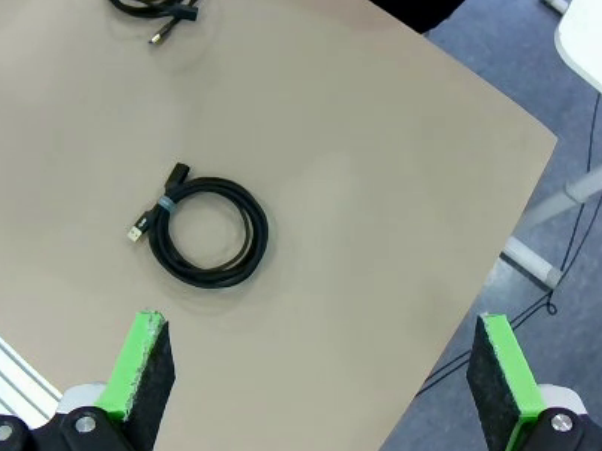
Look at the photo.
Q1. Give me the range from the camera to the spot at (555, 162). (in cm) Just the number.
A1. 165.2

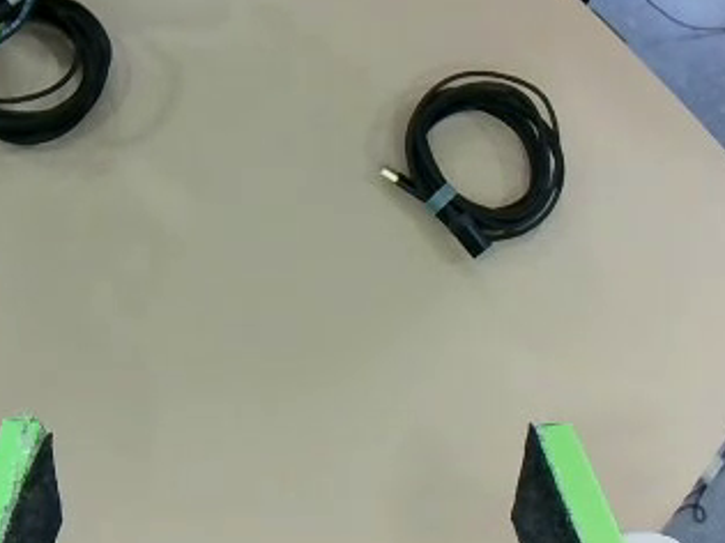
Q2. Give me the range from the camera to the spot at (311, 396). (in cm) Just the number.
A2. 54.5

